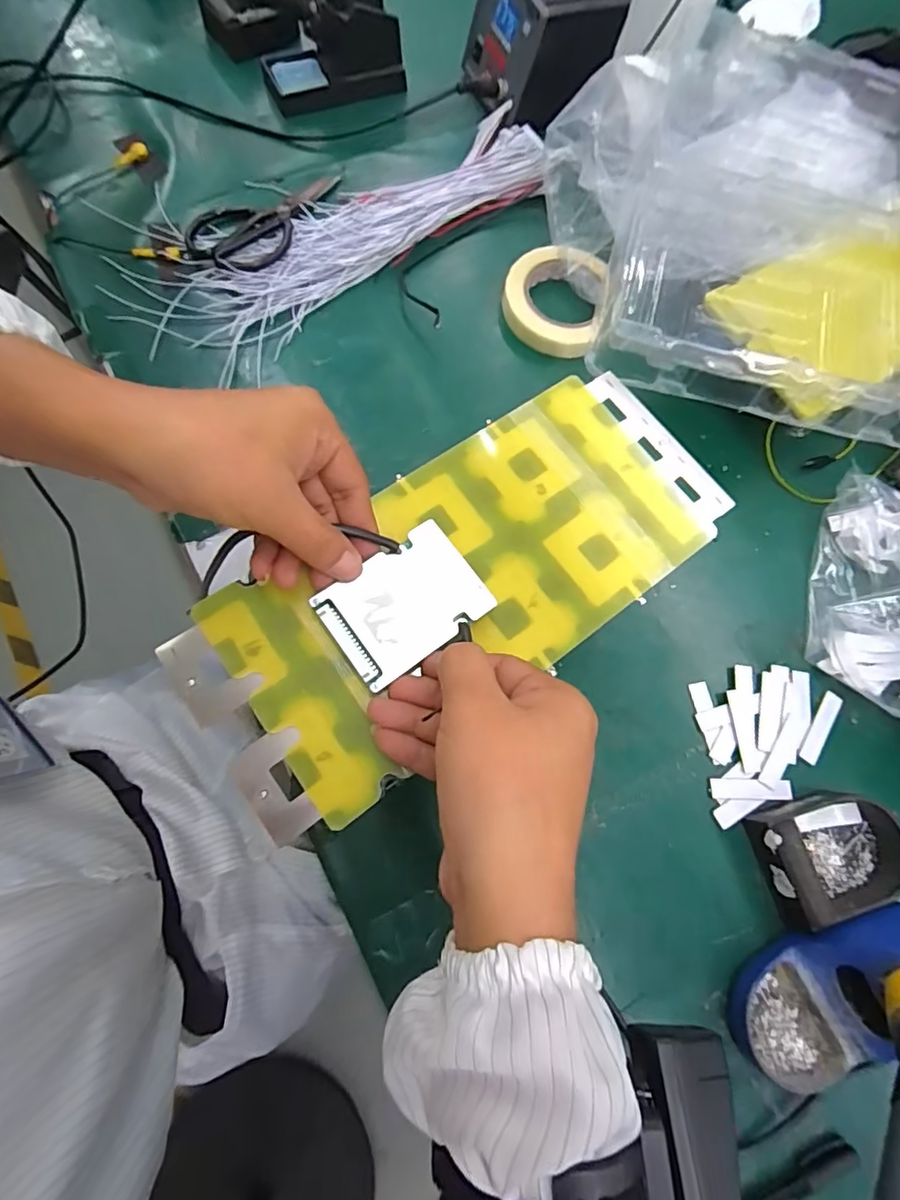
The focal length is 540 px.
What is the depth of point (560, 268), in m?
0.511
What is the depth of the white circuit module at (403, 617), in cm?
28.2
